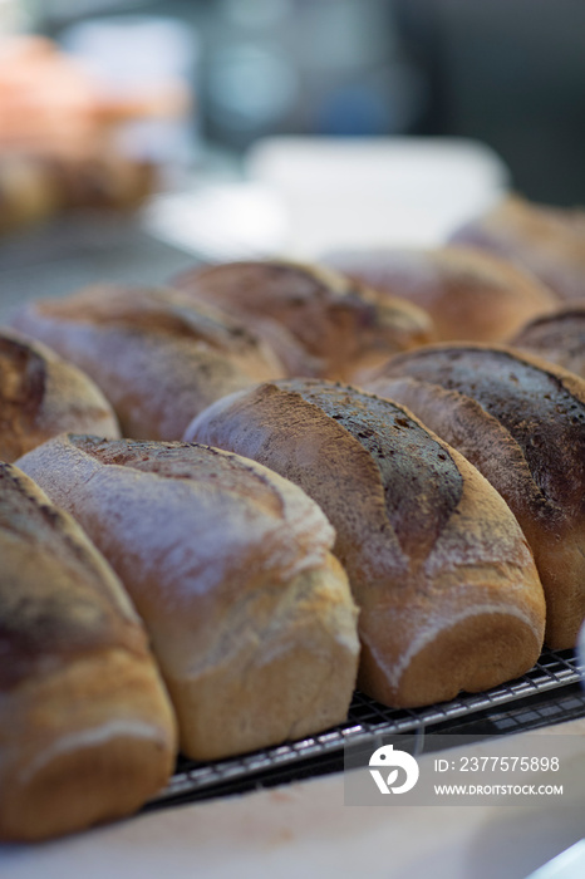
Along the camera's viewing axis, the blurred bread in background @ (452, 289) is 42.4 inches out.
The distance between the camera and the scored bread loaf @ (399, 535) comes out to 26.8 inches.
